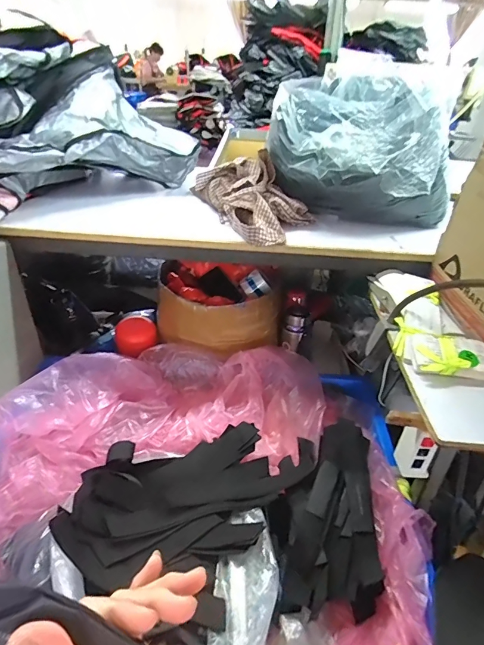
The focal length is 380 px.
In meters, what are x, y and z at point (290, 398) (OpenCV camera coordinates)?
(0.108, 0.169, 0.847)

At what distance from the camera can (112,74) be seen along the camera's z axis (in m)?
0.915

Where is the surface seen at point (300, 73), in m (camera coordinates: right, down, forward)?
(0.290, -1.242, 1.907)

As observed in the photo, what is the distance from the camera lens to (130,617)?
0.726 feet

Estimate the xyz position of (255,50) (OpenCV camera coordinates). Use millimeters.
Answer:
(70, -1416, 1989)

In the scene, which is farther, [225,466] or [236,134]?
[236,134]

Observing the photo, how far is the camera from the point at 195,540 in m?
0.635

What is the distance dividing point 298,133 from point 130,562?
2.733ft

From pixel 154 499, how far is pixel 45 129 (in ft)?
2.528

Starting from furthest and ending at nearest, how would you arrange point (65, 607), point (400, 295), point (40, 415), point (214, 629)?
point (40, 415) → point (400, 295) → point (214, 629) → point (65, 607)

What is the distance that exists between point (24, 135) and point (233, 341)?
63.2 centimetres

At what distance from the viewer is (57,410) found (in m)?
0.813

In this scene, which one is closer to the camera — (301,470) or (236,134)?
(301,470)

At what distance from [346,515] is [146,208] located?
2.955 feet

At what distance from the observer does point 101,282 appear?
157.4 centimetres

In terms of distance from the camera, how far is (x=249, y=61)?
6.681ft

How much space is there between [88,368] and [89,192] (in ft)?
1.750

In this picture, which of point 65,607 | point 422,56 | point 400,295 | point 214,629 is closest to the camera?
point 65,607

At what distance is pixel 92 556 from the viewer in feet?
1.895

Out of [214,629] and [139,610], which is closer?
[139,610]

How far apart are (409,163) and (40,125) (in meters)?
0.749

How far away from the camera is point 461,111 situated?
147.7cm

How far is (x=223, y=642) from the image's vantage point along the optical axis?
52.8cm
